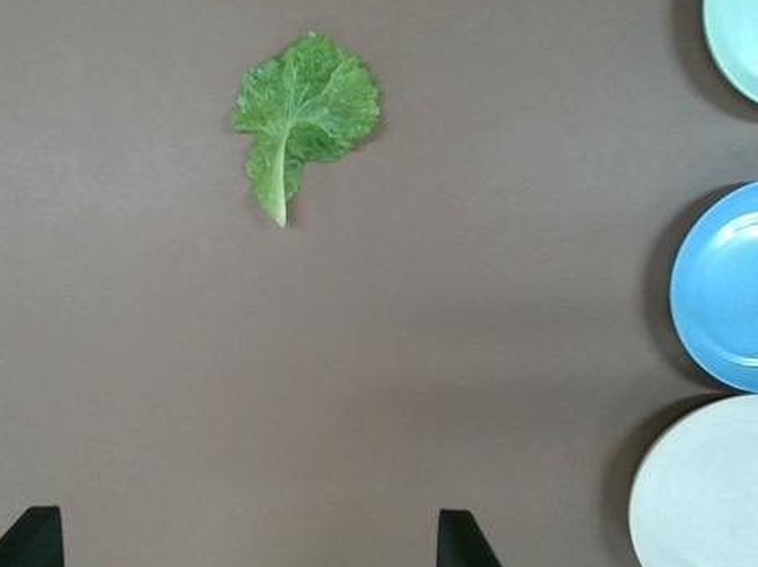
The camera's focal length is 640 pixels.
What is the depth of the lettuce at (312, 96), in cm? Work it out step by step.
Physical size ≈ 13.7 cm
Opposite edges: (247, 169), (351, 55)
Size in pixels = √((351 - 247)² + (169 - 55)²) = 154 px
Depth = focal length · physical size / size in pixels = 640 · 13.7 / 154 = 56.9 cm
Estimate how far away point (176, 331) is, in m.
0.61
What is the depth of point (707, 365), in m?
0.58
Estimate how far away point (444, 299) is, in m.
0.60
